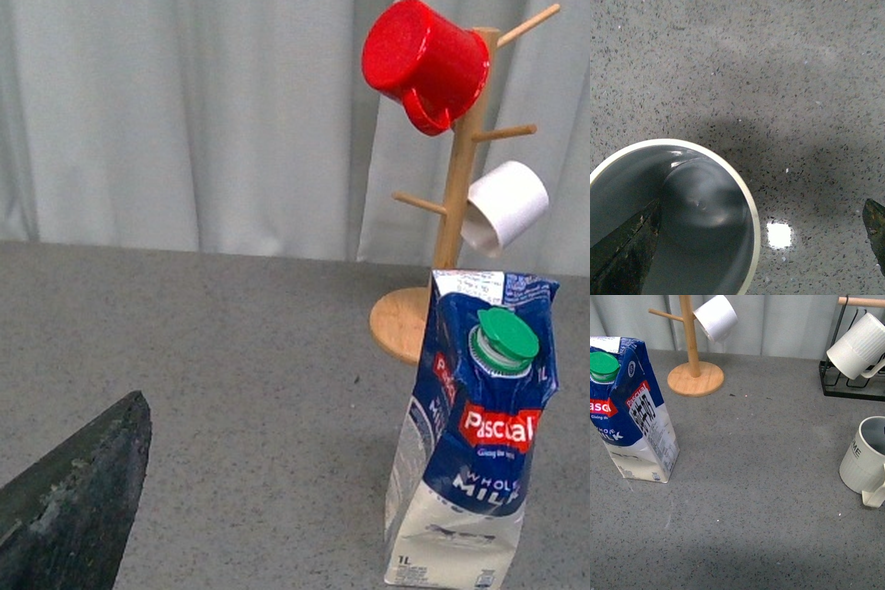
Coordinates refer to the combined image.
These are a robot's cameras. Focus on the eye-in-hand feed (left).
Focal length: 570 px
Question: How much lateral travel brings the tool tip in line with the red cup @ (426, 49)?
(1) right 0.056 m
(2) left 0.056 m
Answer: 1

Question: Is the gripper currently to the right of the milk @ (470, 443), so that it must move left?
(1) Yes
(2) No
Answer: 2

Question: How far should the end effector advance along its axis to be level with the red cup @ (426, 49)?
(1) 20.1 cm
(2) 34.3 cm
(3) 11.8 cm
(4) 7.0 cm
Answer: 2

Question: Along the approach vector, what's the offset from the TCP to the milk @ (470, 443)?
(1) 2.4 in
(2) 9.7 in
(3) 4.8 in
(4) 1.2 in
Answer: 3

